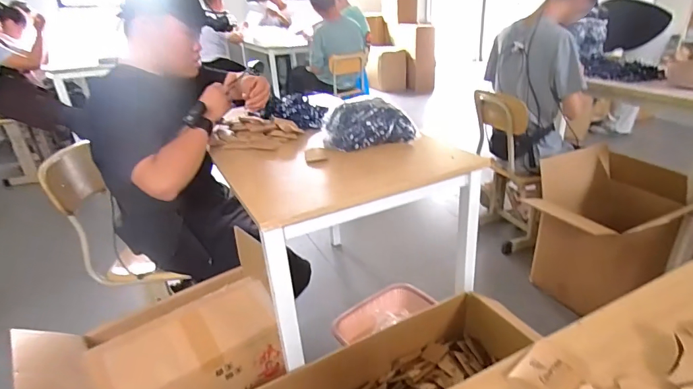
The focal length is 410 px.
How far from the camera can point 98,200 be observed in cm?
134.2

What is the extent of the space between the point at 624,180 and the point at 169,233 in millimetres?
1714

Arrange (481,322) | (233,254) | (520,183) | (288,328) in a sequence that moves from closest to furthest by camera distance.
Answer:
(288,328) → (481,322) → (233,254) → (520,183)

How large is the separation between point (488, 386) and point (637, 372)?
0.164 metres

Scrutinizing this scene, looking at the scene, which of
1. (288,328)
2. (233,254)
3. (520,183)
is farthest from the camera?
(520,183)

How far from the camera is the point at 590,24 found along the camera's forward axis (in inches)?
78.00

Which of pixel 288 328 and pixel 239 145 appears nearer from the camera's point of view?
pixel 288 328

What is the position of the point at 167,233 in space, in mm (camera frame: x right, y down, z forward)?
(-547, 120, 1310)

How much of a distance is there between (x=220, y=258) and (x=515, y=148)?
4.066 ft

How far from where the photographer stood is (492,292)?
136.6cm

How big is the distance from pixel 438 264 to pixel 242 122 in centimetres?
128.8

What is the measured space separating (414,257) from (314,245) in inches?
20.84

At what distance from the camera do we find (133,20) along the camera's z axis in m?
1.074

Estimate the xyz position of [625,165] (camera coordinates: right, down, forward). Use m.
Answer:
(1.118, -0.117, 1.589)

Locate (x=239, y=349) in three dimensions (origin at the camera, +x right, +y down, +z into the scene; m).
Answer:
(-0.260, 0.378, 1.017)

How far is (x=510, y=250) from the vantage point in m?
1.884

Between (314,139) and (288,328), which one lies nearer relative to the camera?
(288,328)

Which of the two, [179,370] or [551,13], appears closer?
[179,370]

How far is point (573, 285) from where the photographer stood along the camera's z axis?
1485 millimetres

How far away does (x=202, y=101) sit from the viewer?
1.111 meters

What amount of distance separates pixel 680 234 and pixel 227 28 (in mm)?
1739

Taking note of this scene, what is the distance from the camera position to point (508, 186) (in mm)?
2085

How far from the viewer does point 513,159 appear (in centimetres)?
174.6
